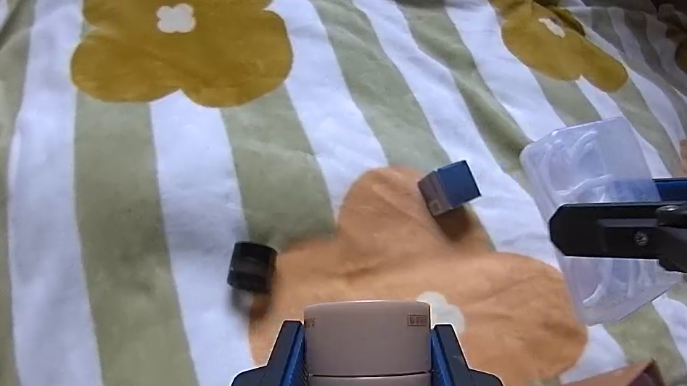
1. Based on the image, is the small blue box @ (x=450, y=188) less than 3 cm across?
No
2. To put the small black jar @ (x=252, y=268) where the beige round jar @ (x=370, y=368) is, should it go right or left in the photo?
Right
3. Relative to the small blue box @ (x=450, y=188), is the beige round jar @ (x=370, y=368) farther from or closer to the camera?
Closer
